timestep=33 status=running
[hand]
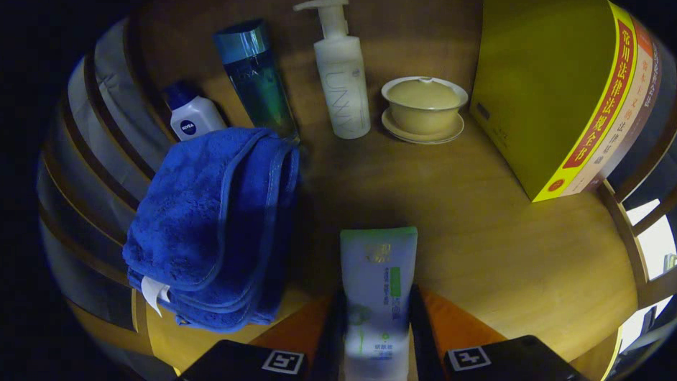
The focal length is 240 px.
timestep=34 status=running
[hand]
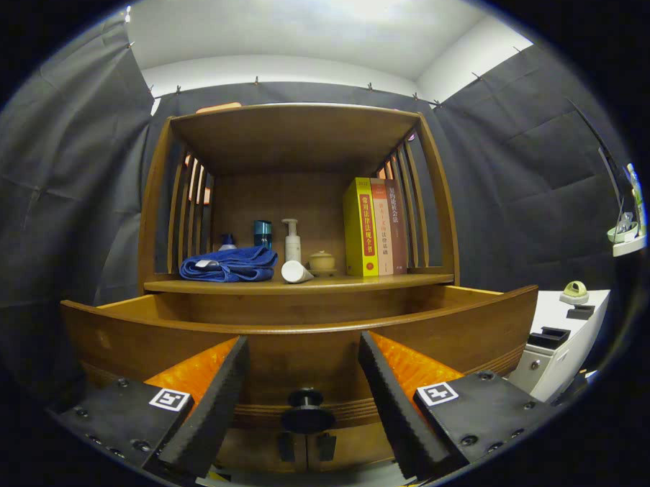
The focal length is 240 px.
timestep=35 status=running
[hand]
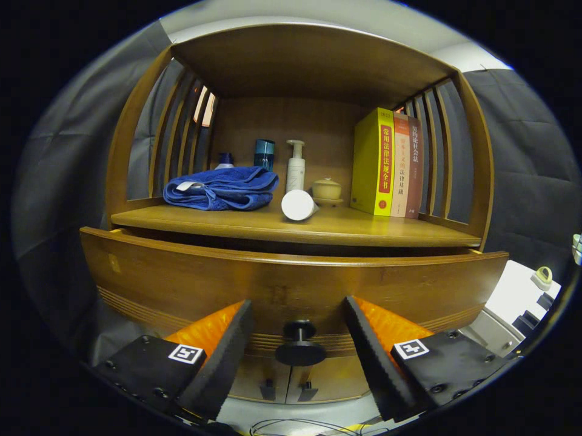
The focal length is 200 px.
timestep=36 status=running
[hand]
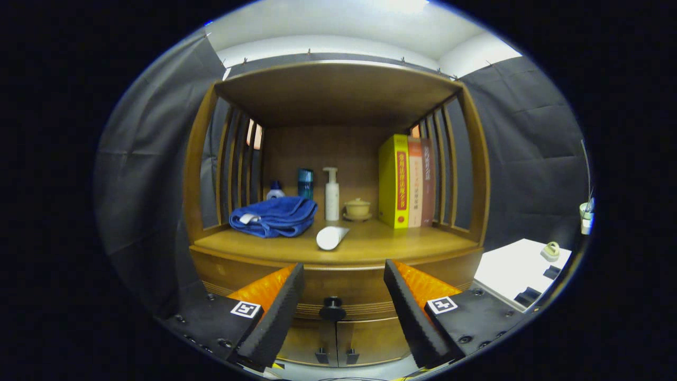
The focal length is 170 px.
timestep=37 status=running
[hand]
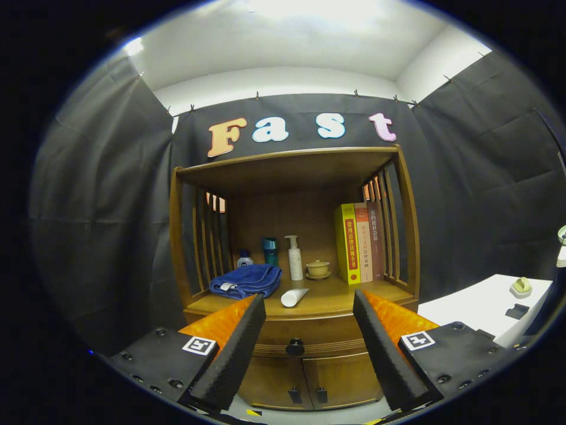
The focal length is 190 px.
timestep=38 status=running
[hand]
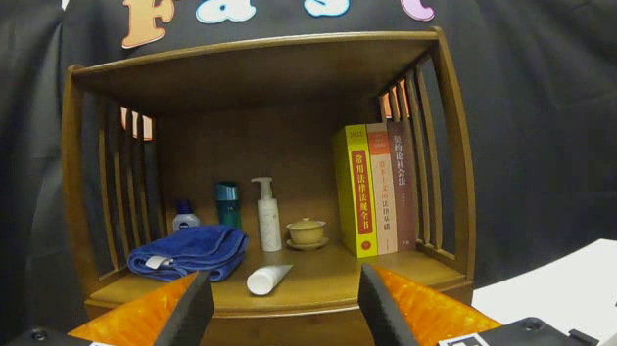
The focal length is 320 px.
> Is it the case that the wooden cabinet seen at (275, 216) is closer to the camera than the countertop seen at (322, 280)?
no
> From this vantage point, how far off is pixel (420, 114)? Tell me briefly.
0.562 metres.
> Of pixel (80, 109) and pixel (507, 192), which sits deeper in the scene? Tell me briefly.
Pixel (507, 192).
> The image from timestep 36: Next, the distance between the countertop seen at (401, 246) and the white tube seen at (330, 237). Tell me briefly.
Approximately 0.138 metres.
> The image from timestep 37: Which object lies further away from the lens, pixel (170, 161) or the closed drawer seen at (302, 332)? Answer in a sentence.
Pixel (170, 161) is farther.
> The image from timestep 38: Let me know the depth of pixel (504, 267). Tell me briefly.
Approximately 1.233 metres.
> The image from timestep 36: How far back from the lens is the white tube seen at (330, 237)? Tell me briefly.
Maybe 0.300 metres.
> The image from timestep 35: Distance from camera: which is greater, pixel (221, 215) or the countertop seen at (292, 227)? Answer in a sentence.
It would be pixel (221, 215).
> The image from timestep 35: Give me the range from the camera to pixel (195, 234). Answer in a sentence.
The camera is 0.216 metres from pixel (195, 234).
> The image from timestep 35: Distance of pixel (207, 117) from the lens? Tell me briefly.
Approximately 0.528 metres.
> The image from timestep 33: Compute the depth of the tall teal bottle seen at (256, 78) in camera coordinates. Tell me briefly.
Roughly 0.215 metres.
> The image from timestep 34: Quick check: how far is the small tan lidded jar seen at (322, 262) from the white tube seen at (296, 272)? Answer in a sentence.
The distance is about 0.261 metres.
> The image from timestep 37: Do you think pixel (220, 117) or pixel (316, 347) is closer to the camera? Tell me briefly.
Looks like pixel (316, 347).
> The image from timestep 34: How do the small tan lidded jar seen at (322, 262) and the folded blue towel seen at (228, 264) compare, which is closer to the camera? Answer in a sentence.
The folded blue towel is closest.
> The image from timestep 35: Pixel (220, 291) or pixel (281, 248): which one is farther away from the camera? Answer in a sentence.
The more distant is pixel (281, 248).
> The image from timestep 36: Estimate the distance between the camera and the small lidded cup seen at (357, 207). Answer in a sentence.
The small lidded cup seen at (357, 207) sits about 0.563 metres away.
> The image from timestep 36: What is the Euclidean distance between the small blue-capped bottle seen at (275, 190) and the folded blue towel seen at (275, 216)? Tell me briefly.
About 0.278 metres.
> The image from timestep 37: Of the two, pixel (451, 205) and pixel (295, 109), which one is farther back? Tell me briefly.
pixel (295, 109)
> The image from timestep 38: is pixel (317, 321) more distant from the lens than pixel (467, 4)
no
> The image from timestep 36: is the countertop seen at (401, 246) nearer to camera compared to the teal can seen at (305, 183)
yes
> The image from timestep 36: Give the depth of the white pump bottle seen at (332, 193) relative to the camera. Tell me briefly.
0.609 metres from the camera.
